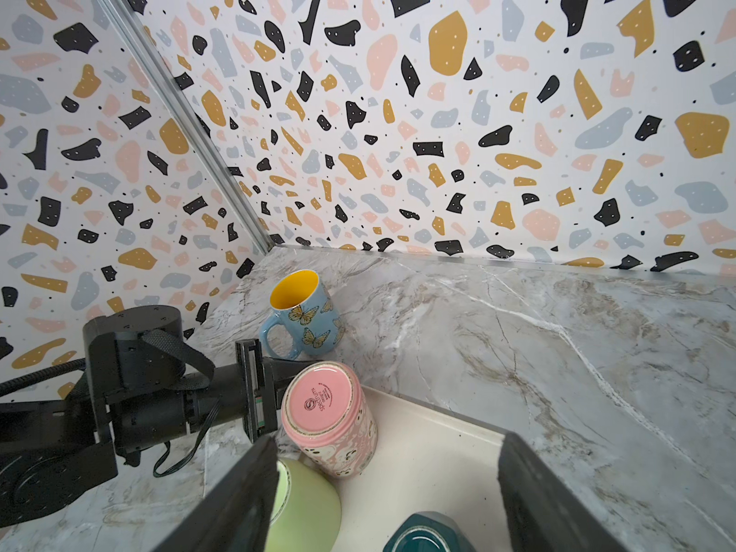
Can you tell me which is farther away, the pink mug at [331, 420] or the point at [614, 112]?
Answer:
Farther: the point at [614, 112]
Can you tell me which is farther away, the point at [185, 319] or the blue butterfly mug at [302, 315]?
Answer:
Farther: the point at [185, 319]
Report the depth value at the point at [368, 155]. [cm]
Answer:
It's about 57.7 cm away.
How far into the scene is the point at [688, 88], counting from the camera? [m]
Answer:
Somewhere near 0.321 m.
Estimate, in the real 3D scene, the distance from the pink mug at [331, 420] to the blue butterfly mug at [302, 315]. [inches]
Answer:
Roughly 7.5 in in a straight line.
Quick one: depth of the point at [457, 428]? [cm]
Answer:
The point at [457, 428] sits about 37.7 cm away.
